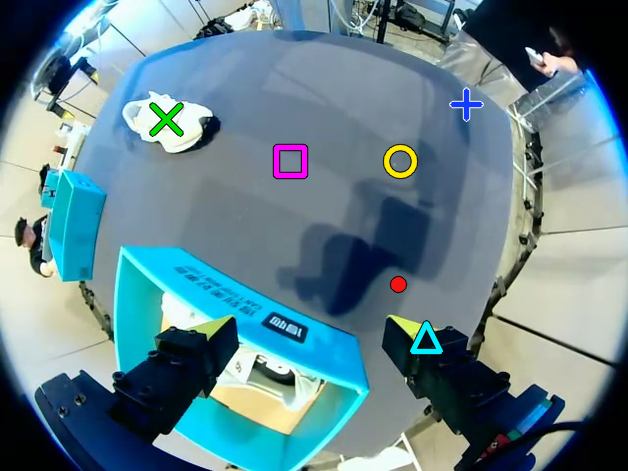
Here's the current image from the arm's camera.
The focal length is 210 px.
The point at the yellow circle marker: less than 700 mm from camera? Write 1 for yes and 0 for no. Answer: 1
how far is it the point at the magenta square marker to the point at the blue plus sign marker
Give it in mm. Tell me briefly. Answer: I get 439 mm.
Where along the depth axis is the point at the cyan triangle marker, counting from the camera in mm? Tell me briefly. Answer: Approximately 81 mm.
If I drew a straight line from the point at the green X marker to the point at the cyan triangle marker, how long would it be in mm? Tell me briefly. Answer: roughly 482 mm
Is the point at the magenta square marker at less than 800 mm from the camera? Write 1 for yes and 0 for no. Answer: 1
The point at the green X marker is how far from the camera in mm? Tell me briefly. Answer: It's 278 mm away.
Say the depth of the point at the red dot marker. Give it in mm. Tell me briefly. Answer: 306 mm from the camera.
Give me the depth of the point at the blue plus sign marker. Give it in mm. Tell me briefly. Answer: It's roughly 302 mm from the lens.
